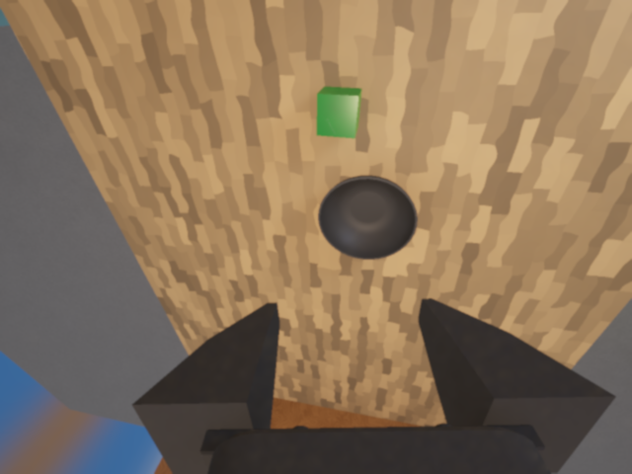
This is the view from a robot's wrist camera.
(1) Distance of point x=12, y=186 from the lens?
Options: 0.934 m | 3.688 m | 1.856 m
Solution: 1.856 m
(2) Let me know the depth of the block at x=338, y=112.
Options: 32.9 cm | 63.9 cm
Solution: 32.9 cm
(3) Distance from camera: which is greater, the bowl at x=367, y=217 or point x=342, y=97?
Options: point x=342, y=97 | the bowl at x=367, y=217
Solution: the bowl at x=367, y=217
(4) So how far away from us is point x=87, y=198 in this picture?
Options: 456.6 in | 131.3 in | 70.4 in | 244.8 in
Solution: 70.4 in
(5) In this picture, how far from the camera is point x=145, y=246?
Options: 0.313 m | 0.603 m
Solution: 0.603 m
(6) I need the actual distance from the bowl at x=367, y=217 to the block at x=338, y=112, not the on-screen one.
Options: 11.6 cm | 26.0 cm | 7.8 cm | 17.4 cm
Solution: 17.4 cm
